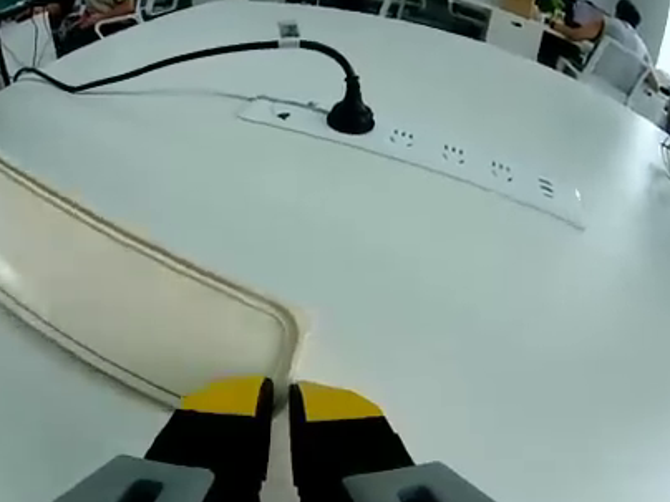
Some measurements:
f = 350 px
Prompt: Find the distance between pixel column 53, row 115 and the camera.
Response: 25.1 centimeters

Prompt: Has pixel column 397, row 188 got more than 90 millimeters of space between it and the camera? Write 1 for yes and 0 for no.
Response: 1

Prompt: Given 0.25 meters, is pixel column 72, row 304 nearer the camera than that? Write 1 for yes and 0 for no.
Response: 1

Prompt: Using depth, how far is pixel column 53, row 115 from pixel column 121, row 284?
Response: 28.4 centimeters

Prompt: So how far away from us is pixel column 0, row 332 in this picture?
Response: 10.9 centimeters

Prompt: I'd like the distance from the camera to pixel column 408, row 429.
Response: 12.0 centimeters

